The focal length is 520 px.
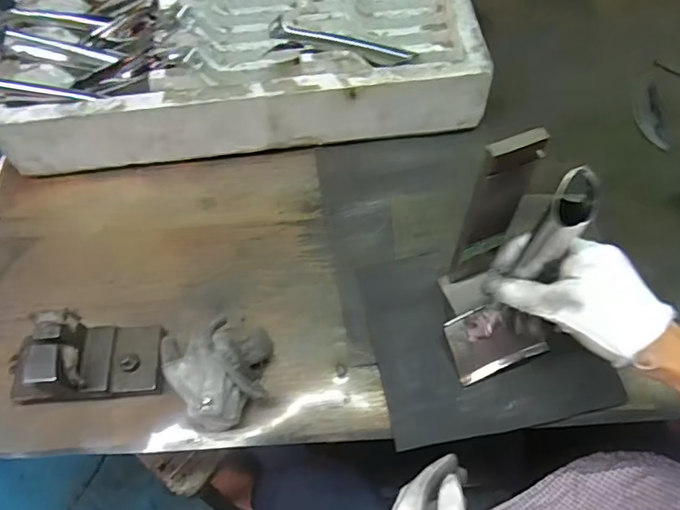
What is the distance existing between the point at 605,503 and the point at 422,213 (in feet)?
1.154

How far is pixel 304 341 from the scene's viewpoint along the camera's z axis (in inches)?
19.81

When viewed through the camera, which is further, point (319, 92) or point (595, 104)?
point (595, 104)

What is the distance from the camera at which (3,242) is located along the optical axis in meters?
0.583

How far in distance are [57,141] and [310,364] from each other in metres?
0.372

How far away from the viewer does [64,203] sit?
0.614 m

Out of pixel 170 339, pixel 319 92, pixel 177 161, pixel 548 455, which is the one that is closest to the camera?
pixel 170 339

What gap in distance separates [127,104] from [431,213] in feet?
1.117

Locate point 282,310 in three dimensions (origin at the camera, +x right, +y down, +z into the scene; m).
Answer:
(-0.058, 0.055, 0.520)

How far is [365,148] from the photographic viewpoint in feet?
2.043

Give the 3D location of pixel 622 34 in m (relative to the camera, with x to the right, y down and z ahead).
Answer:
(0.378, -0.294, 0.692)

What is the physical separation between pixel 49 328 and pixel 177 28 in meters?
0.358

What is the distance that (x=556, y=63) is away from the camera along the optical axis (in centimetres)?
70.4

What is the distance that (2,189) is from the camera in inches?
24.80

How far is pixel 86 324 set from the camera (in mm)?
486

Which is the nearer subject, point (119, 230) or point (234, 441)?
point (234, 441)

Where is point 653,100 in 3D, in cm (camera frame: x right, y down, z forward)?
(38.6, -19.0, 63.7)

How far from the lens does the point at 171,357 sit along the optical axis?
1.464ft

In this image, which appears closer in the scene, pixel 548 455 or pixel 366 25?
pixel 366 25

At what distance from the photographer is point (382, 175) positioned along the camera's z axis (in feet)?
1.984

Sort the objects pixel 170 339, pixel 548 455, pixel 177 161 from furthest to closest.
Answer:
pixel 548 455 > pixel 177 161 > pixel 170 339

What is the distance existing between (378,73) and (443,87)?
0.081m

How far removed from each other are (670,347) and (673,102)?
1.387 ft
